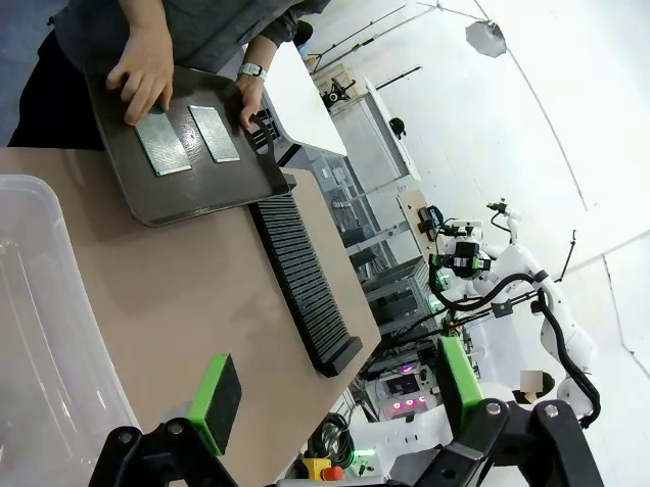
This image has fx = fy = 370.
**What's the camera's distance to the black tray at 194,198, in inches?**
Roughly 22.0 in.

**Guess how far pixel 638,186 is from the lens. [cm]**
Roughly 324.7 cm.

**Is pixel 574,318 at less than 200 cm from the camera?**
No.

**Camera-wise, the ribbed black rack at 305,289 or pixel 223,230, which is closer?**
Pixel 223,230.

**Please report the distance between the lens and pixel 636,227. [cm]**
Roughly 331.5 cm.

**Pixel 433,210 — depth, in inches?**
Roughly 123.0 in.

